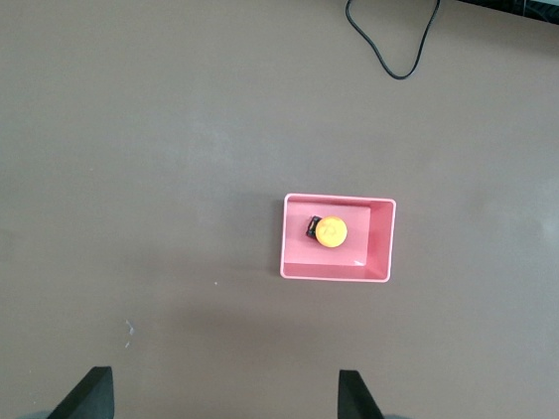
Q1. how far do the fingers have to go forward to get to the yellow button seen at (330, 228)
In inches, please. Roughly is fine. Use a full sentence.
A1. The approach-axis offset between the TCP and the yellow button seen at (330, 228) is 13 inches.

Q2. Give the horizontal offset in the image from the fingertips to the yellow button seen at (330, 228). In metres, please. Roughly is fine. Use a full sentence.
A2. For the fingers to line up with the yellow button seen at (330, 228), the hand should shift 0.11 metres to the right.

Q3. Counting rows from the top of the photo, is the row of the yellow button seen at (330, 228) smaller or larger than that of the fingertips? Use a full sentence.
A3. The row number is smaller for the yellow button seen at (330, 228).

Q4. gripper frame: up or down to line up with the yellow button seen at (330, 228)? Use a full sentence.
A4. In the tool frame, the vertical direction toward the yellow button seen at (330, 228) is up.

